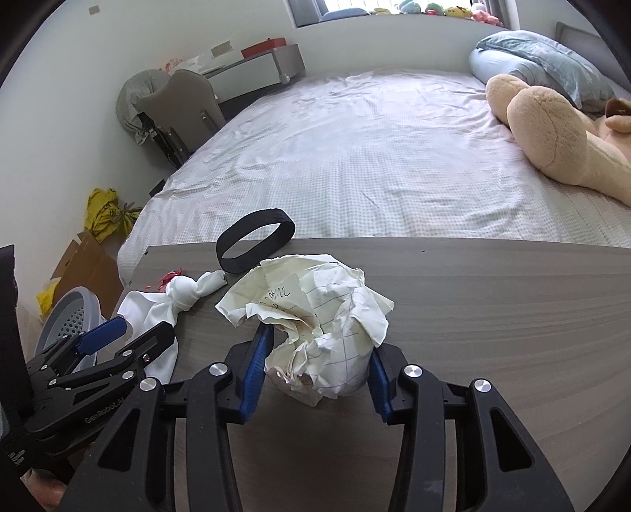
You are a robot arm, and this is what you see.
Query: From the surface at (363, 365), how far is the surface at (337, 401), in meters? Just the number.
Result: 0.048
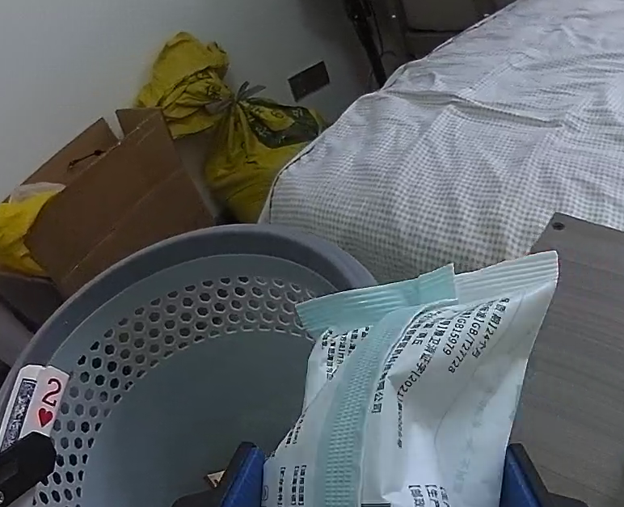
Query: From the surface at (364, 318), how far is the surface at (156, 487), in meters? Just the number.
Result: 0.346
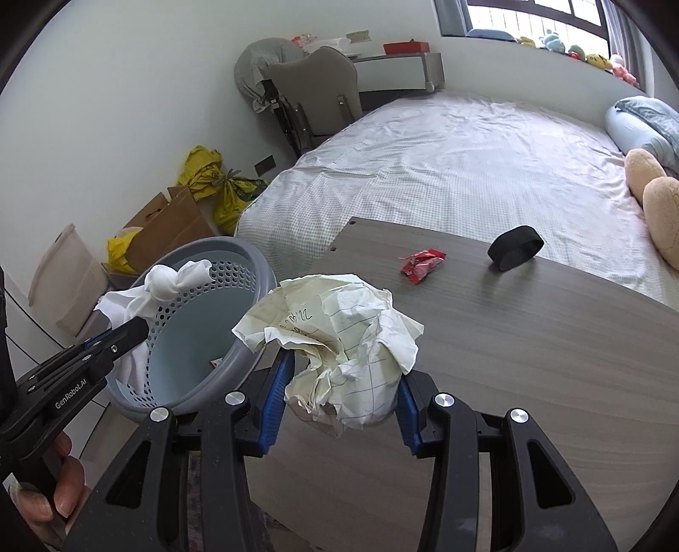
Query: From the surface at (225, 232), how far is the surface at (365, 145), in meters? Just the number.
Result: 0.951
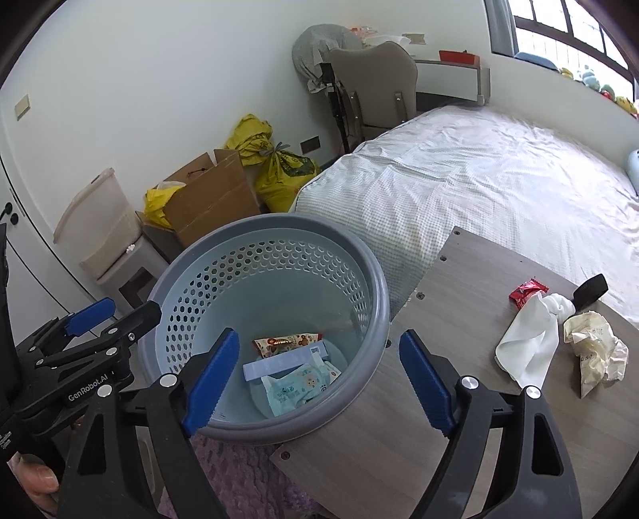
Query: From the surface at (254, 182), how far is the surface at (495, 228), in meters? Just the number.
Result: 1.238
